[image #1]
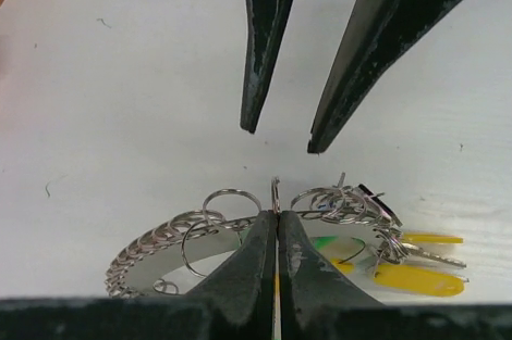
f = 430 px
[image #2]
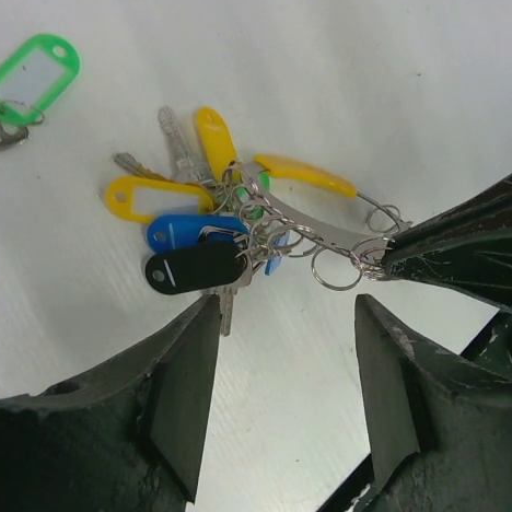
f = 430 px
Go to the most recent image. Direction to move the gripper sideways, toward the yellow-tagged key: left.
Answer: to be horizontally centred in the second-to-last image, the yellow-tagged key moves left.
